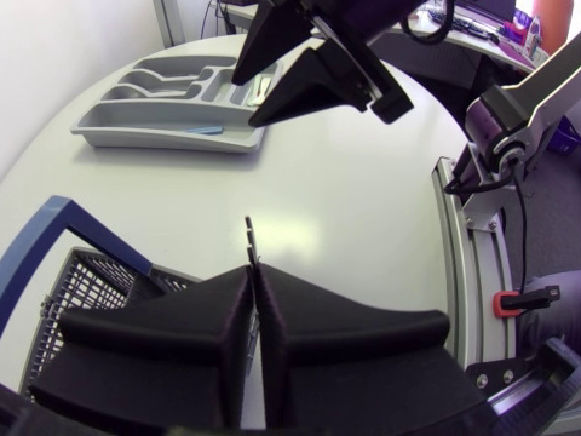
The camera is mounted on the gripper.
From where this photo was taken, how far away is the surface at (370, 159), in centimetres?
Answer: ~39.5cm
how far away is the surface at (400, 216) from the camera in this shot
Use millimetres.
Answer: ~339mm
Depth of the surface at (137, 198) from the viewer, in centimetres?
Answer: ~34.9cm
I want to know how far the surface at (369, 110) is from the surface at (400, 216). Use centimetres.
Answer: ~23.1cm
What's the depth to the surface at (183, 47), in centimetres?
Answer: ~66.5cm
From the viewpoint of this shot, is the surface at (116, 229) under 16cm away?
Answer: no
